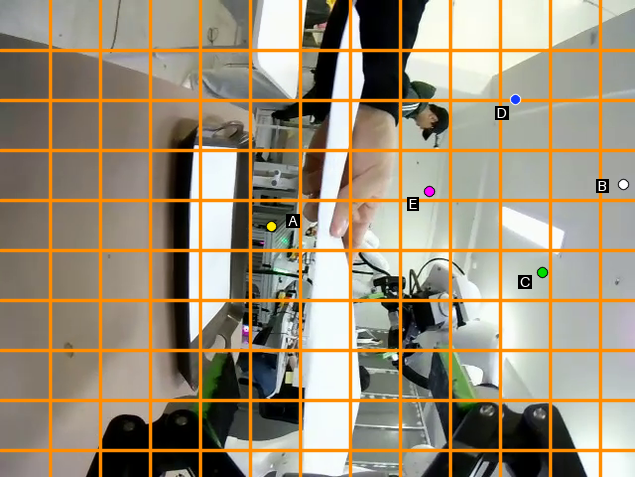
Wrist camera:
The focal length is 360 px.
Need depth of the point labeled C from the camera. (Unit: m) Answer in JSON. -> {"value_m": 2.41}
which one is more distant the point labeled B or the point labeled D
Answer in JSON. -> {"value": "point labeled D"}
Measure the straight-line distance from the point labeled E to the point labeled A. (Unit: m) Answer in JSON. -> {"value_m": 3.23}
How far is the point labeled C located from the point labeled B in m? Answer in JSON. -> {"value_m": 1.02}
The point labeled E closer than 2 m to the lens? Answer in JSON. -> {"value": false}
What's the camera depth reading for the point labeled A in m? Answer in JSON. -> {"value_m": 2.20}
